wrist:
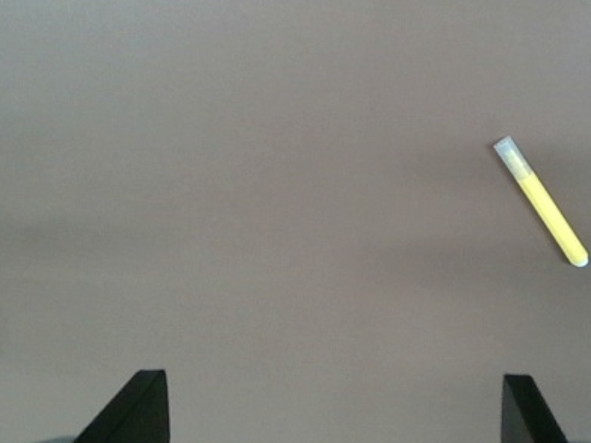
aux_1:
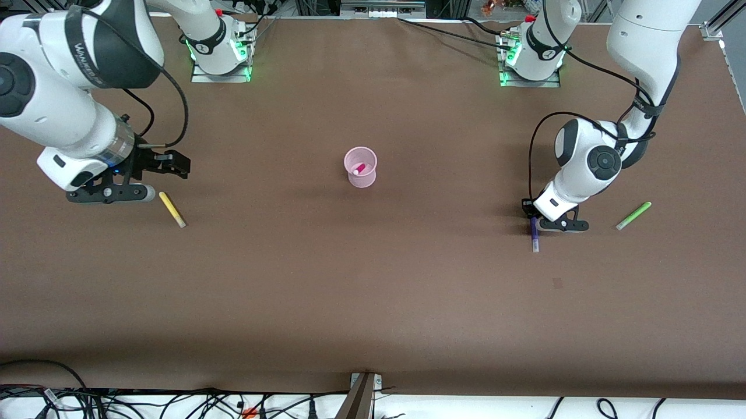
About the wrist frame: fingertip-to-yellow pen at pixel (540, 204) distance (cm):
36
